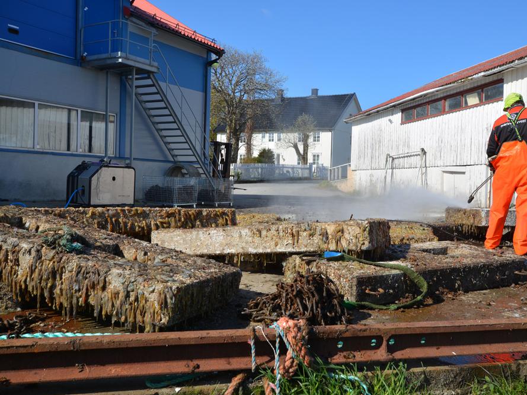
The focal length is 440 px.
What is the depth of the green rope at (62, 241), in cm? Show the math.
Opposite edges: (42, 242), (84, 245)
True size ~ 33.4 cm
Size in pixels = sqrt((84 - 42)**2 + (245 - 242)**2) = 42 px
Distance from the camera = focal length * true size / size in pixels = 440 * 33.4 / 42 = 349.9 cm
